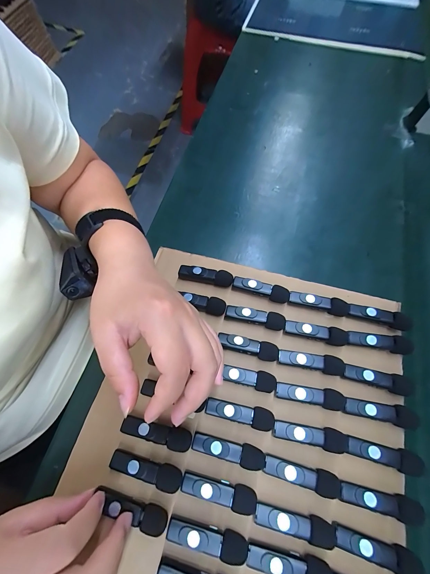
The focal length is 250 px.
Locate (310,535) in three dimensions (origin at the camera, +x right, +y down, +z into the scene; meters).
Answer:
(0.077, 0.200, 0.200)

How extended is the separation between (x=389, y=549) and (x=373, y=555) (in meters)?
0.015

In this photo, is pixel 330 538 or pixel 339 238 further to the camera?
pixel 339 238

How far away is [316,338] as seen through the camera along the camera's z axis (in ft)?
0.863

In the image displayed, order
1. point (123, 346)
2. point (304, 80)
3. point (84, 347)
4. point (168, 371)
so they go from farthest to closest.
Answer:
point (304, 80)
point (84, 347)
point (123, 346)
point (168, 371)

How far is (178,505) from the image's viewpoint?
0.216 metres

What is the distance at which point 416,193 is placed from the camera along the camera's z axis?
0.377 meters

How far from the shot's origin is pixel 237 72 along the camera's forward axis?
534mm

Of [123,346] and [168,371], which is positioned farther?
[123,346]

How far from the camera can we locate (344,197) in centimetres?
38.0

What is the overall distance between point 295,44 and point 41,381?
808 mm

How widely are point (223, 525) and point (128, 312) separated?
0.657ft

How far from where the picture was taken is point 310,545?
0.661 feet

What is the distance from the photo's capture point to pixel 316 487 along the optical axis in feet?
0.700

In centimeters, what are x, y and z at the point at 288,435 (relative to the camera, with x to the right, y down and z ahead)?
(6.7, 13.5, 22.6)

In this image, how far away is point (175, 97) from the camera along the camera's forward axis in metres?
1.519

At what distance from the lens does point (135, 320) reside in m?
0.166

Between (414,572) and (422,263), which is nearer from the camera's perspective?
(414,572)

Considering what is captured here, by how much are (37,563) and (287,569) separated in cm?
17.7

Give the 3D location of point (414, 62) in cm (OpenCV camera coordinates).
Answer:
(41.0, -46.0, 51.0)

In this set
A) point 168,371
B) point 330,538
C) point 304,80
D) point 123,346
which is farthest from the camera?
point 304,80

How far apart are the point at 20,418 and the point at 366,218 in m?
0.524

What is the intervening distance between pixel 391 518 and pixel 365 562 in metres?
0.039
